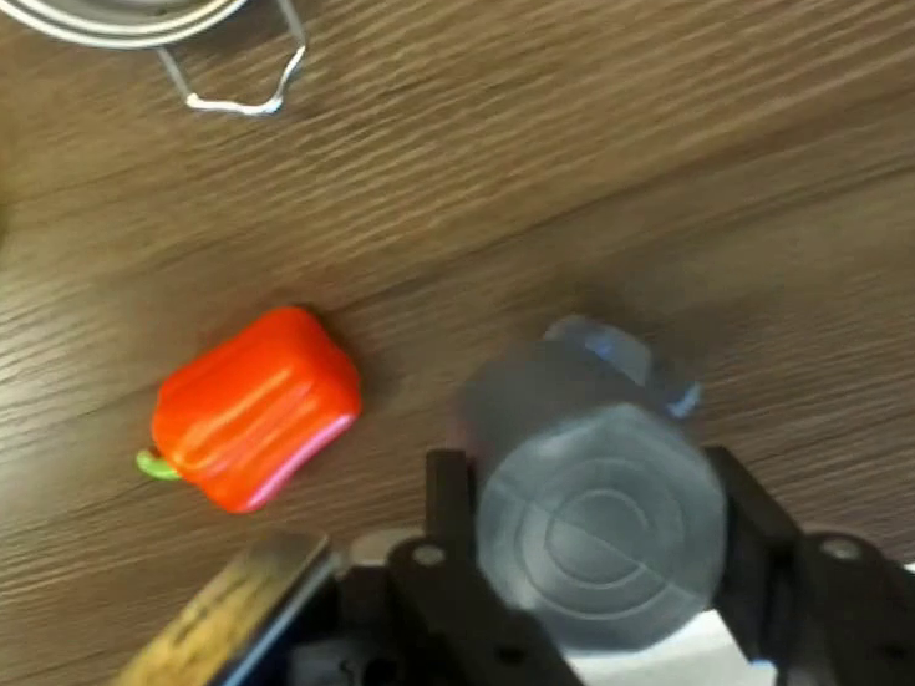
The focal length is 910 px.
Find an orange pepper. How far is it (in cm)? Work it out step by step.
Pixel: (258, 408)
Opposite edges: (174, 478), (331, 336)
Apparent size = √((331 − 174)² + (478 − 336)²) = 212 px
Actual size ≈ 6.1 cm
Depth = focal length × actual size / apparent size = 910 × 6.1 / 212 = 26.2 cm
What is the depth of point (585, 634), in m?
0.15
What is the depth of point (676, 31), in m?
0.23
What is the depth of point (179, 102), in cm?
24.8
